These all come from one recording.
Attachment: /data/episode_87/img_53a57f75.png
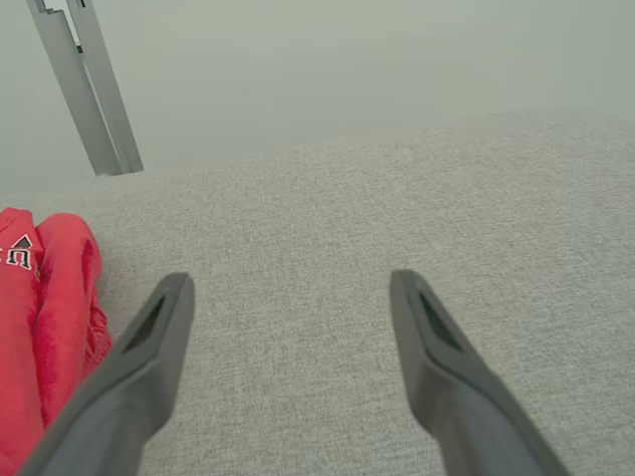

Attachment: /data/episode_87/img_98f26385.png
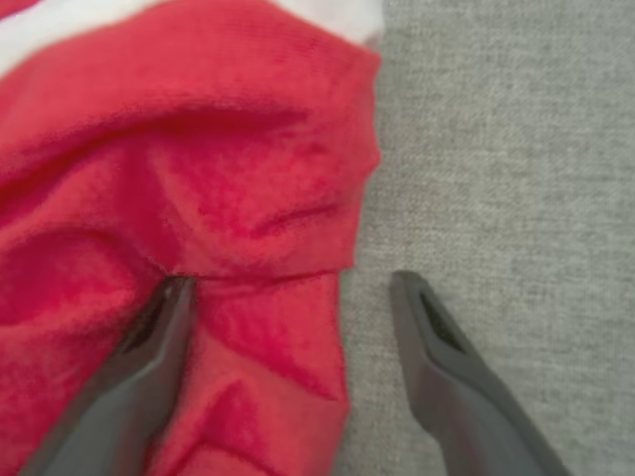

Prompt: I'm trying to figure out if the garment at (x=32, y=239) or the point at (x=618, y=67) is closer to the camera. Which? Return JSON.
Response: {"answer": "garment at (x=32, y=239)"}

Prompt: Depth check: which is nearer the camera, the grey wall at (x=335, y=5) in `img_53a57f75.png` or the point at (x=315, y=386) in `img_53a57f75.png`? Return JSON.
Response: {"answer": "point at (x=315, y=386) in `img_53a57f75.png`"}

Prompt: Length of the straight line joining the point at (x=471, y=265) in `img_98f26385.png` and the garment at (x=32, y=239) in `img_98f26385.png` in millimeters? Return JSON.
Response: {"answer_mm": 81}

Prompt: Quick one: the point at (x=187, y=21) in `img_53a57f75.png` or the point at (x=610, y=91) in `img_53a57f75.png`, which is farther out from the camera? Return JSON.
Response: {"answer": "point at (x=610, y=91) in `img_53a57f75.png`"}

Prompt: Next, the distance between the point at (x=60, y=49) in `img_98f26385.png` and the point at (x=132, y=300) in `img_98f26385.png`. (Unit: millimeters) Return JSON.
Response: {"answer_mm": 45}

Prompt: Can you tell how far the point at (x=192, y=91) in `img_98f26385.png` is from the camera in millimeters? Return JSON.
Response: {"answer_mm": 73}

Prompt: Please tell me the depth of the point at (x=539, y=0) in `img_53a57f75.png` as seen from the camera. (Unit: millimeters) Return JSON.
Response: {"answer_mm": 697}

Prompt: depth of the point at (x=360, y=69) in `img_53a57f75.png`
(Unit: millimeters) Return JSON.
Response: {"answer_mm": 702}

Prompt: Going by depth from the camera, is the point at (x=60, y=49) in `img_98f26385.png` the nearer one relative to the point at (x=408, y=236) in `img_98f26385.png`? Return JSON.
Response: {"answer": true}

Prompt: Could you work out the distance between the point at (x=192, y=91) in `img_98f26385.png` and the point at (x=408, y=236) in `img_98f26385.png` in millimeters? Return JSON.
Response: {"answer_mm": 53}

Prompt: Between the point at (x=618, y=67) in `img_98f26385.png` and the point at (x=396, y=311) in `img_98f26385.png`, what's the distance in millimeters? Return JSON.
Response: {"answer_mm": 72}

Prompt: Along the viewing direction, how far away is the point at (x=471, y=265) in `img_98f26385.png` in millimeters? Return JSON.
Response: {"answer_mm": 101}

